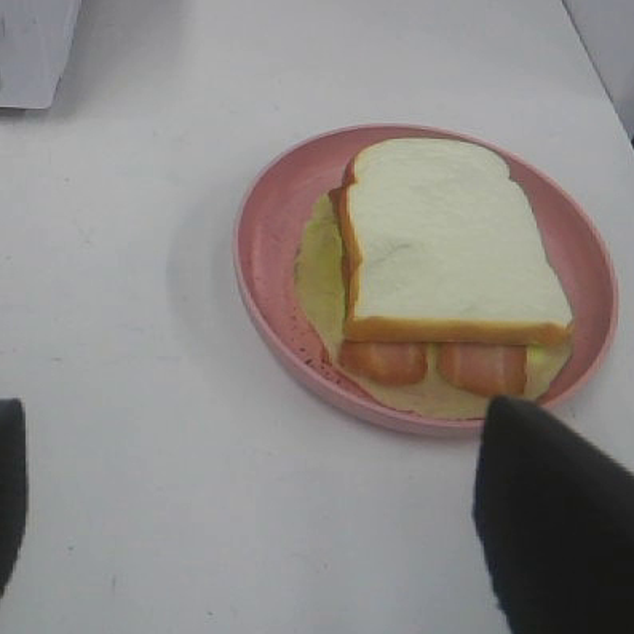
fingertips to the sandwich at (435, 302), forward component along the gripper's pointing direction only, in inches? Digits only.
9.6

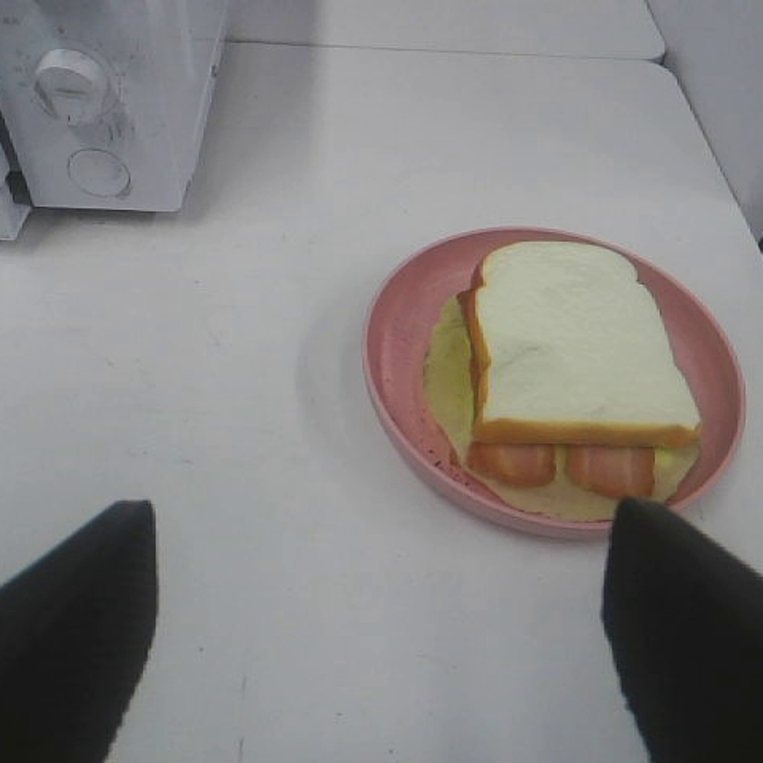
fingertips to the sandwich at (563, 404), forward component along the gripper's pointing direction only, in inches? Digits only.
9.6

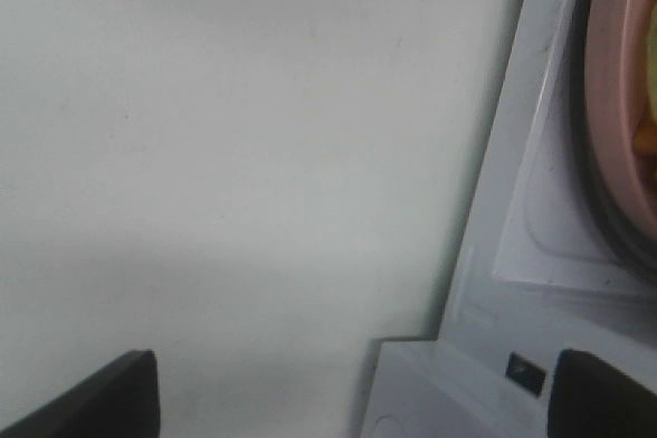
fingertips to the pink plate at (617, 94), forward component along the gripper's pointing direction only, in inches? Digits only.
5.7

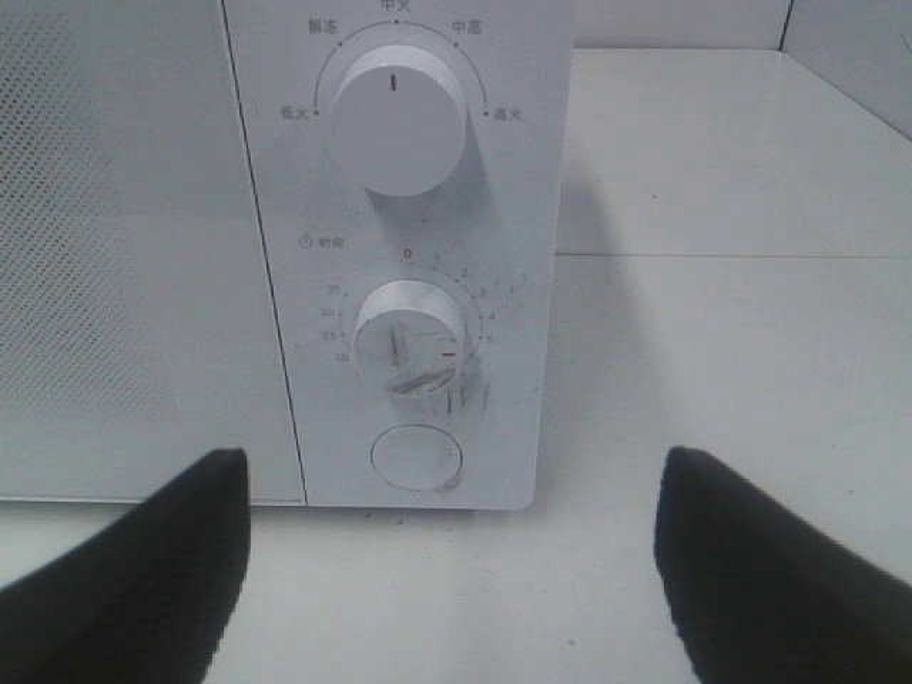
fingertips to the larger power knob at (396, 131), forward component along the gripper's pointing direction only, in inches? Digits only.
3.7

